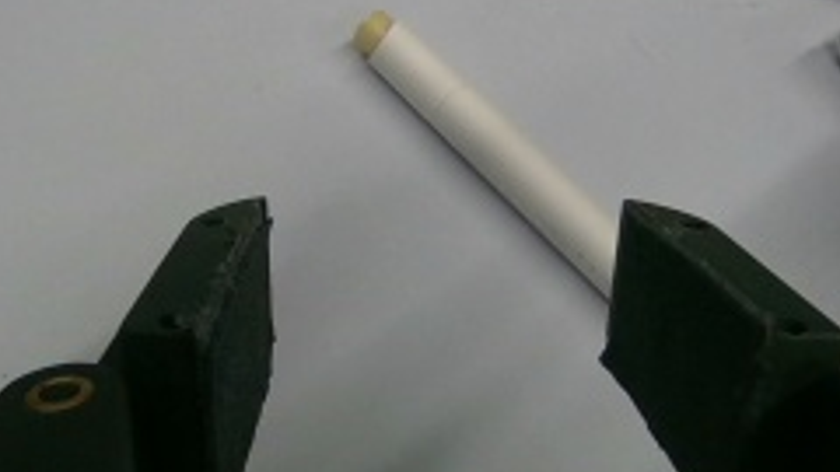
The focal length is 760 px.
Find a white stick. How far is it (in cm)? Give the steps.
Position in the image: (488, 152)
Edges: (476, 169), (517, 127)
Span in pixels = √((517 - 476)² + (169 - 127)²) = 59 px
Real span ≈ 1.3 cm
Depth = focal length × real span / span in pixels = 760 × 1.3 / 59 = 16.7 cm
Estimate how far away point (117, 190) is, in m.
0.167
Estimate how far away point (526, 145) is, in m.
0.168
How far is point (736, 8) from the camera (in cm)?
20.6
